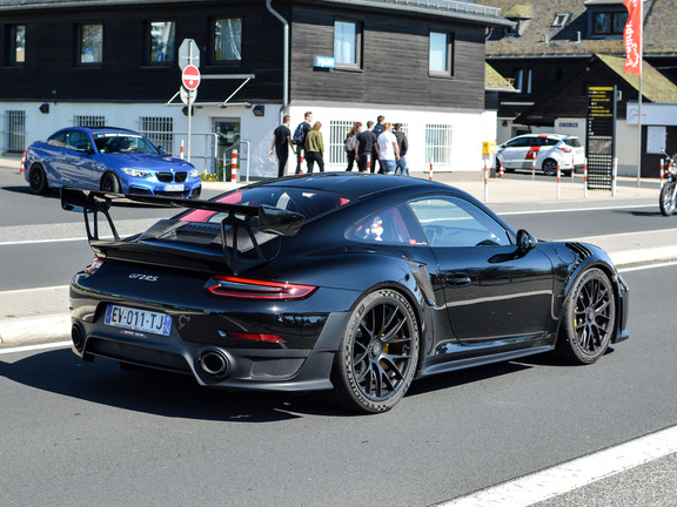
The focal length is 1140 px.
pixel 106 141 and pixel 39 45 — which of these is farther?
pixel 39 45

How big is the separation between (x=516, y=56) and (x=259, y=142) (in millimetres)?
31776

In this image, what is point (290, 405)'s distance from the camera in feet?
22.1

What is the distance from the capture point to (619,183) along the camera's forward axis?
42.8m

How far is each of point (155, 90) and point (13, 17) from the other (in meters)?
7.68

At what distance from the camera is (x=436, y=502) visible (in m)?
4.88

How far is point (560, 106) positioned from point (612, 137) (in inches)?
960

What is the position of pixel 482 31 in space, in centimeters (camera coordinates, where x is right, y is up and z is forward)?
(503, 778, 3993)

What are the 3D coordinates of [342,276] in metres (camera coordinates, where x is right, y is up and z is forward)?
(0.02, -0.13, 6.27)

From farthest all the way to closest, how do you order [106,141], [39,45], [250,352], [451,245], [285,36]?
[39,45] → [285,36] → [106,141] → [451,245] → [250,352]

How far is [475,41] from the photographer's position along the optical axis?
39.7 m

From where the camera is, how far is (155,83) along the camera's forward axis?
36627 mm

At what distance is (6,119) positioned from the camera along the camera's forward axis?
41.1 metres

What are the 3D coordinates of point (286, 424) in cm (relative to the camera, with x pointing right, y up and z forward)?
(-29, -94, 627)

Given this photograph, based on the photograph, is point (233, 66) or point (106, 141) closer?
point (106, 141)

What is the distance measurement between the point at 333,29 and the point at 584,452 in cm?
3043

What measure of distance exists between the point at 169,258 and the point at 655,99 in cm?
4781

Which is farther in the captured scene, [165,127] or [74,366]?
[165,127]

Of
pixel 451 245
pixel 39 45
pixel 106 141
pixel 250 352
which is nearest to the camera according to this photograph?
pixel 250 352

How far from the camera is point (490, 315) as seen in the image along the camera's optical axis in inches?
285

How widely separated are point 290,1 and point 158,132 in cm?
633

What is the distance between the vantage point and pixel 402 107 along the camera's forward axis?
1476 inches

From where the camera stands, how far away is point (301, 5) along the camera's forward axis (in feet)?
112
